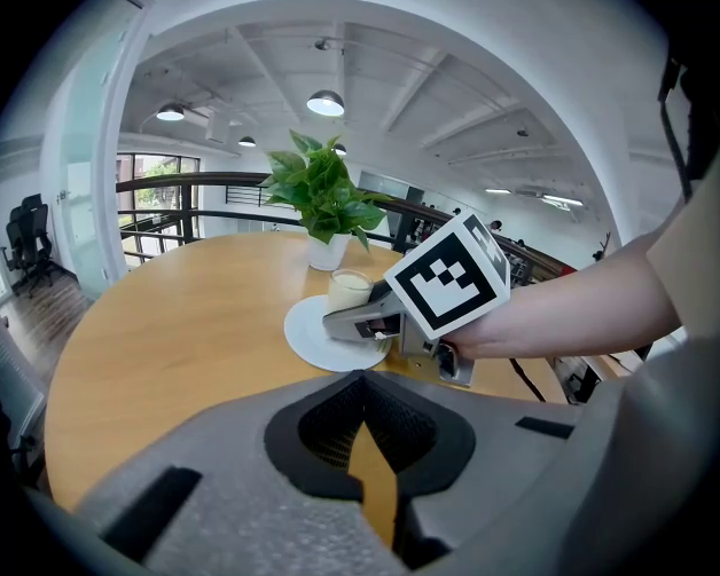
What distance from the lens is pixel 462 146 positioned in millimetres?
3683

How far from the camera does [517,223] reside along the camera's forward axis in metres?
4.692

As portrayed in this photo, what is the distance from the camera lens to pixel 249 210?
15.746 feet

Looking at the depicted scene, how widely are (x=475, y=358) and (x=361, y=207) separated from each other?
1.119 ft

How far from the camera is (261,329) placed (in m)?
0.215

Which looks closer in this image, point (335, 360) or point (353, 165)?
point (335, 360)

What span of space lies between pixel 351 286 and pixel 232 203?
6.687 metres

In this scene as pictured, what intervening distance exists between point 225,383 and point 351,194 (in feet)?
1.290

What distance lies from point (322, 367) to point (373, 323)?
0.076 m

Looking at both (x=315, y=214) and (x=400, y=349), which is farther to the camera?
(x=315, y=214)

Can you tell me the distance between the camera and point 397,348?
0.771ft

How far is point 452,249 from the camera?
4.02 inches

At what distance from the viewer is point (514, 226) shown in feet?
15.829

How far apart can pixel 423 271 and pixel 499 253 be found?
0.225 feet

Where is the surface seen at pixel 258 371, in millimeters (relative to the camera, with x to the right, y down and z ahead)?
(-110, 91, 163)

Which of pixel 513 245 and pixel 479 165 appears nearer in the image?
pixel 513 245

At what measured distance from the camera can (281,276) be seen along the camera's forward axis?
34.5 cm

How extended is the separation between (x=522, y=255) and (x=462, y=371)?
1509 millimetres

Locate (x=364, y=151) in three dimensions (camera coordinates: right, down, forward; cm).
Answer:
(12.1, -444.2, 477.0)

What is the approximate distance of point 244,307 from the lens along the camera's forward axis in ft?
0.791

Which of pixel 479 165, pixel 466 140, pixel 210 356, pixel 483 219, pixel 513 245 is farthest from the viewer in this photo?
pixel 483 219

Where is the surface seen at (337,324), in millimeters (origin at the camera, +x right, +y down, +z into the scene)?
(-25, 41, 192)

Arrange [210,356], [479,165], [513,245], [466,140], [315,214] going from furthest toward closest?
1. [479,165]
2. [466,140]
3. [513,245]
4. [315,214]
5. [210,356]
